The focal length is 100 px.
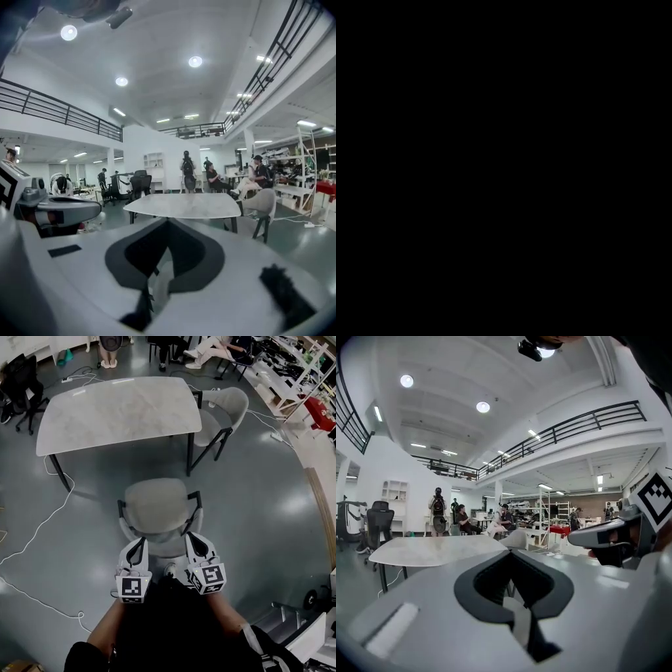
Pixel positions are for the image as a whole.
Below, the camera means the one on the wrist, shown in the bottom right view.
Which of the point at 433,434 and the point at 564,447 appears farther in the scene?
the point at 433,434

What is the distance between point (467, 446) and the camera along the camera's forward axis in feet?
20.520

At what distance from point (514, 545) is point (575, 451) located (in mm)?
2568

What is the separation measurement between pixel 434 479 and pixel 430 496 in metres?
0.663

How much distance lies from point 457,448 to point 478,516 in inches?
241.76

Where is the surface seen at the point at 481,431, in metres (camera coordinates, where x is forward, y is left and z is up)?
(5.042, 1.393, 4.306)

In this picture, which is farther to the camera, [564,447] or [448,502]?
[448,502]

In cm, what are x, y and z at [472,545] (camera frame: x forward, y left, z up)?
(96.0, 32.3, -42.2)

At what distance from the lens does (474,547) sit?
886 mm

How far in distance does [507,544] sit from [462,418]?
19.974 feet

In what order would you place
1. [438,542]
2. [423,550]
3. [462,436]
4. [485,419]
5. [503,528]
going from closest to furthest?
1. [423,550]
2. [438,542]
3. [503,528]
4. [485,419]
5. [462,436]

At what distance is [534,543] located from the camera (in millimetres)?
2964

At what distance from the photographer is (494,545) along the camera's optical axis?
100.4 cm

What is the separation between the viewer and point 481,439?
18.692 ft

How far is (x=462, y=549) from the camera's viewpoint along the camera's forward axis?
2.739 ft

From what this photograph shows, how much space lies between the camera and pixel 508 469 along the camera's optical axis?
145.59 inches

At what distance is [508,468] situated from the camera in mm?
3674
